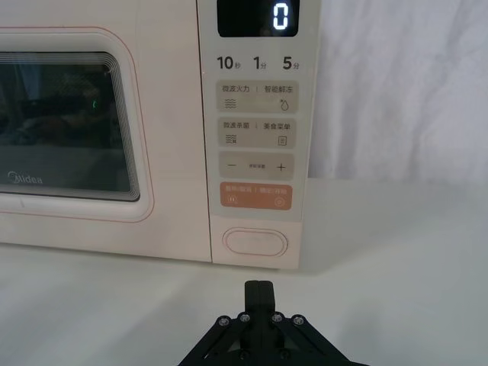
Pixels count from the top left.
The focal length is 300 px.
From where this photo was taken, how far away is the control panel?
22.6 centimetres.
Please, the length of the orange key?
5.9 centimetres.
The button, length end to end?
5.8 centimetres.
